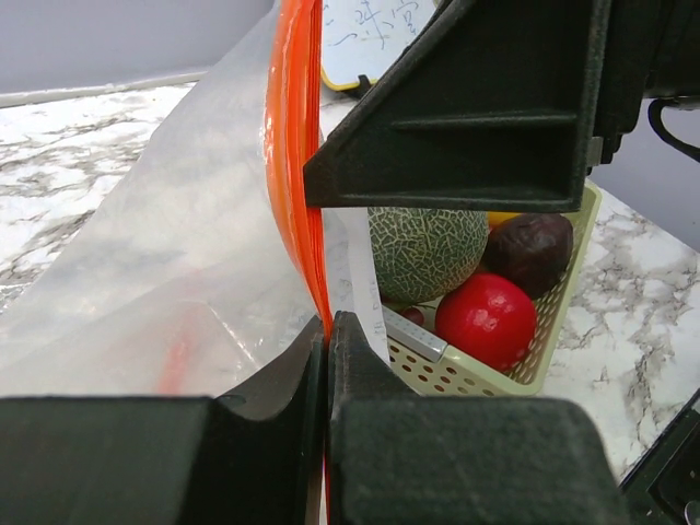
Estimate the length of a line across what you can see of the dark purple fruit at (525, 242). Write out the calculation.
True size: about 6.5 cm
Opposite edges: (500, 224), (564, 269)
Size in pixels = sqrt((564 - 500)^2 + (269 - 224)^2) = 78 px
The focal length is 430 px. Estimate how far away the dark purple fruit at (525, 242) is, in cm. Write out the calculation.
Distance = focal length * true size / size in pixels = 430 * 6.5 / 78 = 35.8 cm
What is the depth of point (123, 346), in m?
0.317
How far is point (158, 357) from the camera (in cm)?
31.2
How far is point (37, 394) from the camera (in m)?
0.306
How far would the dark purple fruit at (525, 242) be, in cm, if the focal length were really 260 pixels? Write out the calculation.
Distance = focal length * true size / size in pixels = 260 * 6.5 / 78 = 21.7 cm
